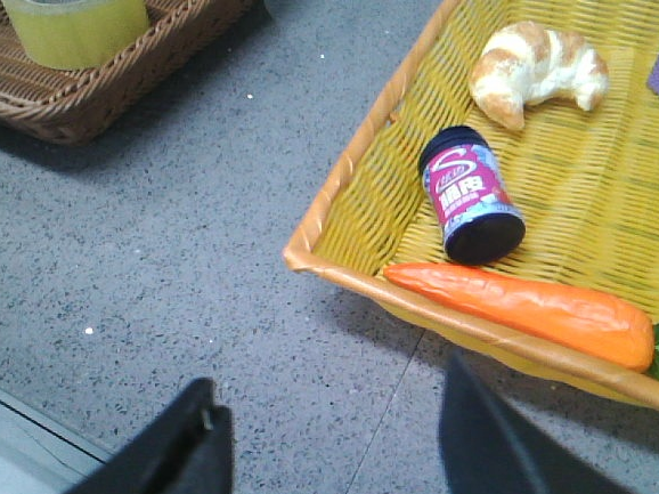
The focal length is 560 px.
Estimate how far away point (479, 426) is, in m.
0.090
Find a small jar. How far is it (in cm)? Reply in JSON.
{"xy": [482, 227], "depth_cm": 32.1}
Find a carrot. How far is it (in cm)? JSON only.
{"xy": [592, 322], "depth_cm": 28.1}
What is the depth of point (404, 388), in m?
0.310
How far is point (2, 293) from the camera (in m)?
0.354
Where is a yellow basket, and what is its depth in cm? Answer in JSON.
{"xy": [584, 173], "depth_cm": 40.1}
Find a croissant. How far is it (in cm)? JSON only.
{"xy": [531, 63], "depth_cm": 41.2}
